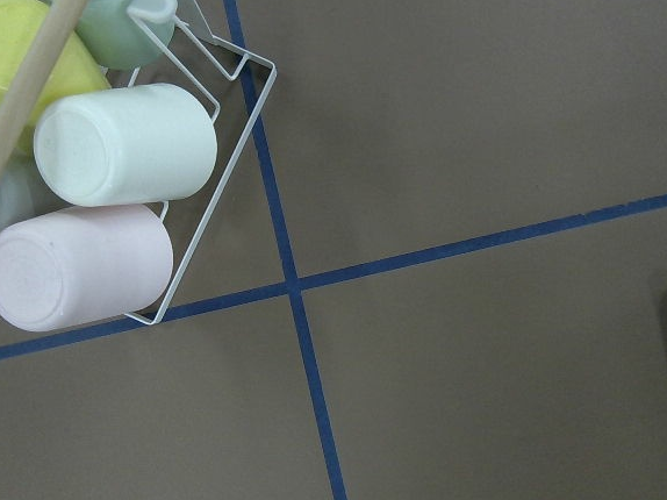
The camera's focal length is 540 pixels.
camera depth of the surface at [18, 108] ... 27 cm
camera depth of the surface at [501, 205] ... 43 cm
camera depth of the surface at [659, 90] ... 43 cm
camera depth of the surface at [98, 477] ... 42 cm
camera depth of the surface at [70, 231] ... 28 cm
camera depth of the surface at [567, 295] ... 42 cm
